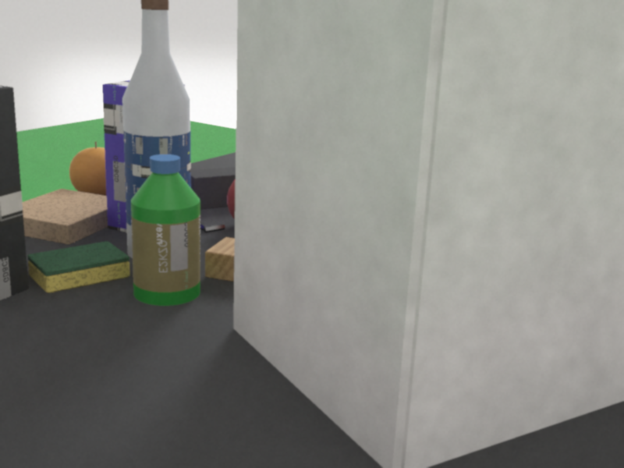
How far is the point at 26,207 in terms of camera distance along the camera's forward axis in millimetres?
1017

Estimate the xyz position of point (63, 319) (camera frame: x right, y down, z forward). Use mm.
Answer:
(-242, 83, 764)

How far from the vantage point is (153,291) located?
801mm

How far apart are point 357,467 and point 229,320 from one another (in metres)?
0.261

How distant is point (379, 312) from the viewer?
53.6 centimetres

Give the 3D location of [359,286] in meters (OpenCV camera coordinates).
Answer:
(0.033, 0.037, 0.554)

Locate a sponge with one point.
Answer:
(78,266)

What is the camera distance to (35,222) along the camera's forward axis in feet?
3.199

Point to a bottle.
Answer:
(165, 236)

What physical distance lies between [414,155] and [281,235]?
195 mm

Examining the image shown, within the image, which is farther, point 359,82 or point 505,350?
point 505,350

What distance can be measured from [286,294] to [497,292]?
7.34 inches

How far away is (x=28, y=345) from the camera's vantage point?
0.710 metres

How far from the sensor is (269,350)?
0.697 m

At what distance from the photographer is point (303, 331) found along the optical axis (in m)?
0.635

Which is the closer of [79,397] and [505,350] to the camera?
[505,350]

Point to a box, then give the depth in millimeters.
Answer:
(65, 215), 993 millimeters

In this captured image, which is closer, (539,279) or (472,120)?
(472,120)

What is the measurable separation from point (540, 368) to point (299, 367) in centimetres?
19.3

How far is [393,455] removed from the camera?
543 mm
